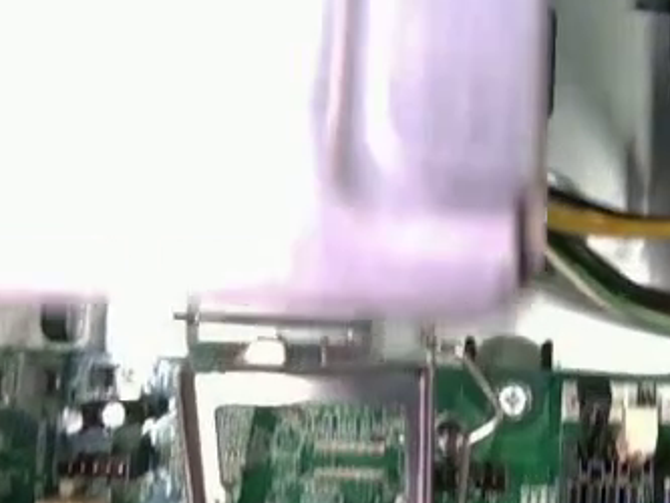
The metal-framed socket at pixel [314, 493] from the spot at pixel [324, 401], distance (inches)? Roughly is fine.
1 inch

From this vantage point, how far off is the spot at pixel [640, 337]?
(A) 7 inches
(B) 23 inches
(C) 13 inches
A

i need the depth for the metal-framed socket at pixel [314, 493]
(A) 33 inches
(B) 19 inches
(C) 11 inches
(D) 7 inches
D

From the camera, how far is the spot at pixel [524, 337]?
(A) 7 inches
(B) 5 inches
A

